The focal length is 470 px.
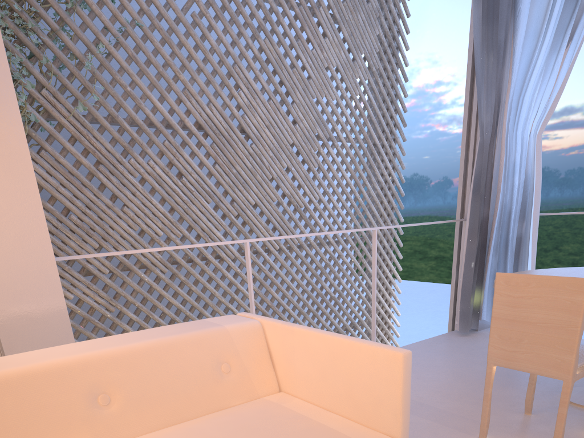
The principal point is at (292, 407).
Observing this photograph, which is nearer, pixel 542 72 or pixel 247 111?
pixel 542 72

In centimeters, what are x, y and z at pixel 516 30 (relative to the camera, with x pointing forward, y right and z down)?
(174, 84, -140)

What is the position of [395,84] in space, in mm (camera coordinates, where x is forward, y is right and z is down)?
(3935, 868, -2708)

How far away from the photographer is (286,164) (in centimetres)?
336

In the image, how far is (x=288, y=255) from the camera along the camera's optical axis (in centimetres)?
359

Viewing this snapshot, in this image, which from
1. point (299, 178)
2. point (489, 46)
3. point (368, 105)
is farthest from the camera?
point (368, 105)

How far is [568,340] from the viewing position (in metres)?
0.95

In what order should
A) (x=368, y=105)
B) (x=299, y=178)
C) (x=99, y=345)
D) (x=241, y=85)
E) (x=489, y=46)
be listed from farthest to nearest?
(x=368, y=105)
(x=299, y=178)
(x=241, y=85)
(x=489, y=46)
(x=99, y=345)

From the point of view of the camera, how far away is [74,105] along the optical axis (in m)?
2.42

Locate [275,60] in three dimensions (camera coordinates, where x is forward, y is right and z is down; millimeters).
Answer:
(3100, -111, -2292)

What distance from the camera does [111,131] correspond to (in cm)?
252

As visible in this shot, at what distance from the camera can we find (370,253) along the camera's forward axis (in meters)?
4.34

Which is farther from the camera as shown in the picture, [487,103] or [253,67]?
[253,67]

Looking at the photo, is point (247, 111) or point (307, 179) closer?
point (247, 111)

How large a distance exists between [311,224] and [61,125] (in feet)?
6.03

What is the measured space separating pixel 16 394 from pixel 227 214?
271 centimetres

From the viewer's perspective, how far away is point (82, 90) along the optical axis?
244cm

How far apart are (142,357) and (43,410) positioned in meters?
0.19

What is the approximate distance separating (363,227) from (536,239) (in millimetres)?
2505

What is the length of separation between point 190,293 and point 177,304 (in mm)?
160

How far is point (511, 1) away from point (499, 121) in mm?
373

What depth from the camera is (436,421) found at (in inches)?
51.1

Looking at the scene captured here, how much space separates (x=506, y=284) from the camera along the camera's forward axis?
1022 millimetres
